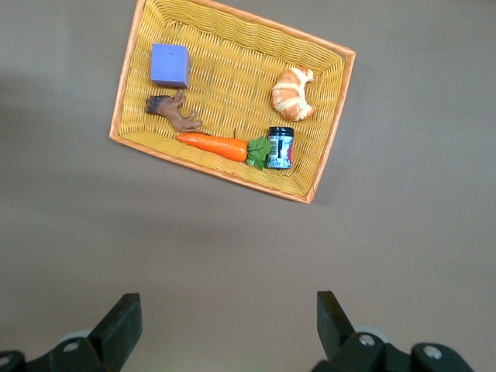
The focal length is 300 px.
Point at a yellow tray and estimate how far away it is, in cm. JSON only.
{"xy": [325, 147], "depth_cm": 55.6}
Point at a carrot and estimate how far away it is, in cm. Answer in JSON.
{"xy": [213, 146], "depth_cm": 58.1}
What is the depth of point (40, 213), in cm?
60.8
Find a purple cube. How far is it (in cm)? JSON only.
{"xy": [170, 65], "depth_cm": 52.5}
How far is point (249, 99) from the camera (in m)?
0.597
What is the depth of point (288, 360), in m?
0.651
